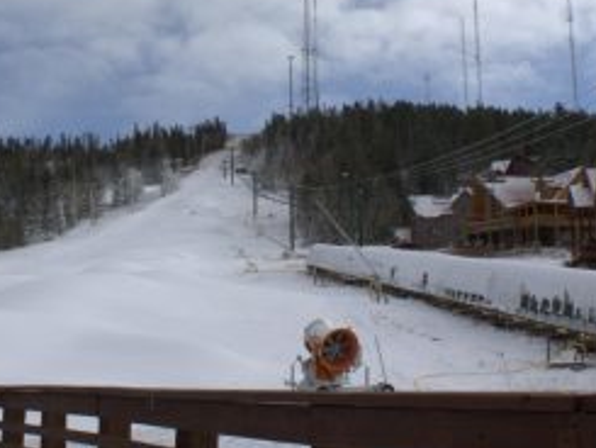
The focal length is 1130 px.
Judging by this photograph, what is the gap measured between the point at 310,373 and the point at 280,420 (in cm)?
2231

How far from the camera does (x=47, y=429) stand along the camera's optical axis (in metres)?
7.49

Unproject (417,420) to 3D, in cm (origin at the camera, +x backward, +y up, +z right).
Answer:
(-365, -61, 37)

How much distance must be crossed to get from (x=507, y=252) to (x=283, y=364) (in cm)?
3962

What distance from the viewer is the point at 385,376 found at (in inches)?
1316

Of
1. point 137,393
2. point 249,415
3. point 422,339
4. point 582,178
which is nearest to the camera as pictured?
point 249,415

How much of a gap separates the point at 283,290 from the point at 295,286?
3.92 metres

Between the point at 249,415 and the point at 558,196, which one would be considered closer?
the point at 249,415

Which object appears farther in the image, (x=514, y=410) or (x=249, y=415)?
(x=249, y=415)

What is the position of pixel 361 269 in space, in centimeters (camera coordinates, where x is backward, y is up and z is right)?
(-5685, -220, 310)

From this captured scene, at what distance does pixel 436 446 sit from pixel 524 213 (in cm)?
7730

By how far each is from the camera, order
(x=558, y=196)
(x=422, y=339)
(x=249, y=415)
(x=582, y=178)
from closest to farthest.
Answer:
(x=249, y=415) → (x=422, y=339) → (x=582, y=178) → (x=558, y=196)

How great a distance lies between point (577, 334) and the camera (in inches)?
1416

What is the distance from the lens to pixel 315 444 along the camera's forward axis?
13.9ft

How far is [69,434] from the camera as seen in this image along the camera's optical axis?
7187mm

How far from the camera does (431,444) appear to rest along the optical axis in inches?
141

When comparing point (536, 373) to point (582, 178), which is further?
point (582, 178)

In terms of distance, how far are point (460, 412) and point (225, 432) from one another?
6.46 feet

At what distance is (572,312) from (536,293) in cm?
260

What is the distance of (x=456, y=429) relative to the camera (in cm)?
346

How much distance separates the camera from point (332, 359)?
26378 millimetres

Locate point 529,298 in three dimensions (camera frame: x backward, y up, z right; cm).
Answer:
(-3894, -245, 773)

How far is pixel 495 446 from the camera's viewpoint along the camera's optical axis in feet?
10.7
